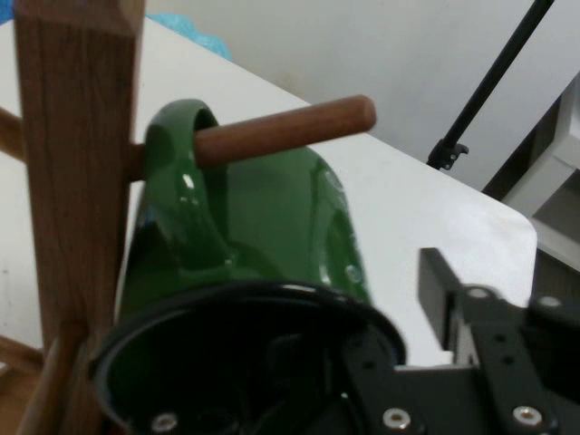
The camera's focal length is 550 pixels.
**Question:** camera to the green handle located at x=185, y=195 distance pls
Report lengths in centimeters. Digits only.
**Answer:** 13.3

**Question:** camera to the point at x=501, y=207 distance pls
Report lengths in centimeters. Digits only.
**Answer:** 60.7

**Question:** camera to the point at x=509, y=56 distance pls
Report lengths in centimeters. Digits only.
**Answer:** 66.1

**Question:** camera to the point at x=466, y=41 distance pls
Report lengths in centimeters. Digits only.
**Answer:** 90.0

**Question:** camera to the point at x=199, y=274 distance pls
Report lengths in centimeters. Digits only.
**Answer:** 13.6

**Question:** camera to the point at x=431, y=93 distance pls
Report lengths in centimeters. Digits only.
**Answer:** 98.4

